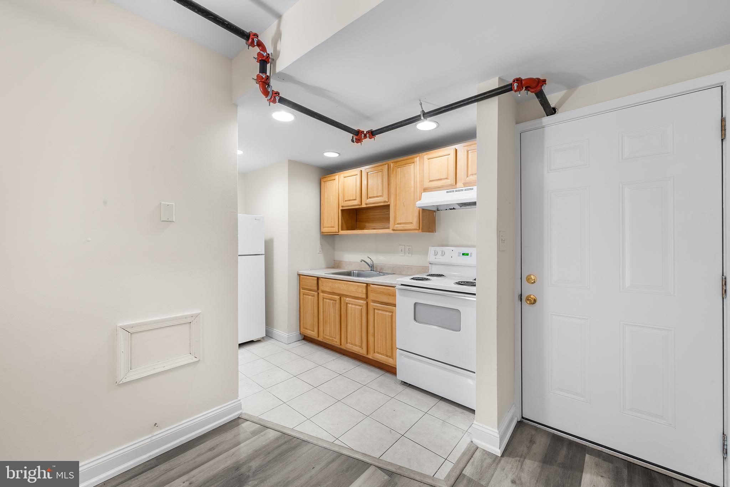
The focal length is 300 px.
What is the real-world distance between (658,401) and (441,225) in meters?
2.06

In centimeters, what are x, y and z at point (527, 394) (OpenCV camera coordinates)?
(115, 107, 209)

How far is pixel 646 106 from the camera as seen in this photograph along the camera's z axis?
66.6 inches

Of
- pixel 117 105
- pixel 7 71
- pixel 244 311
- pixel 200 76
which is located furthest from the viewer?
pixel 244 311

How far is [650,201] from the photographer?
1.68 m

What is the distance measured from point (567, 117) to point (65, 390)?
323 centimetres

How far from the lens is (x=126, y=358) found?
1625 millimetres

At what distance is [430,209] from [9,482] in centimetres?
324

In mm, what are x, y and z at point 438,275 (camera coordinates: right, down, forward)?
(745, 328, 3006)

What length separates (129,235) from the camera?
1.66 meters

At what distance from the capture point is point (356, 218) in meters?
4.10

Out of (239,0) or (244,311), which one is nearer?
(239,0)

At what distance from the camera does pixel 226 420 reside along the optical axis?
6.79ft

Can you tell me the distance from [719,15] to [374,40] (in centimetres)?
156

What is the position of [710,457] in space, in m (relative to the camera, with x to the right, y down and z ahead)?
(1.79, 1.11, 1.54)

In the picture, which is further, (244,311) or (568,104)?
(244,311)

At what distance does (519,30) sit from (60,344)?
270 centimetres

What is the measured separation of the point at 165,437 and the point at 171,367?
416 mm

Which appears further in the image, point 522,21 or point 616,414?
point 616,414

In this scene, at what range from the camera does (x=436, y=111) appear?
6.67 feet

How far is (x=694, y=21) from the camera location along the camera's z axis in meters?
1.36

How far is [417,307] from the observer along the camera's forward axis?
2553mm

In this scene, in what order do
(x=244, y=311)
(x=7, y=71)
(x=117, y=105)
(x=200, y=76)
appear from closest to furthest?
(x=7, y=71) < (x=117, y=105) < (x=200, y=76) < (x=244, y=311)
